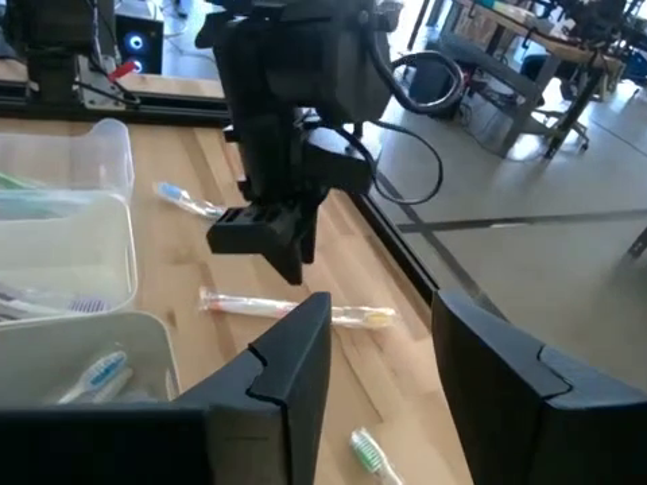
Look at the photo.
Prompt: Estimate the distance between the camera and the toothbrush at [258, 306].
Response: 441 millimetres from the camera.

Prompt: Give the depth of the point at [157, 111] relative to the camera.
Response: I'd say 664 millimetres.

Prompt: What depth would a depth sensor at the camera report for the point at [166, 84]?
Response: It's roughly 751 millimetres from the lens.

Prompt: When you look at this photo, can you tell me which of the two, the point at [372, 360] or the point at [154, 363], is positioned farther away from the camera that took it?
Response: The point at [372, 360] is the farther one.

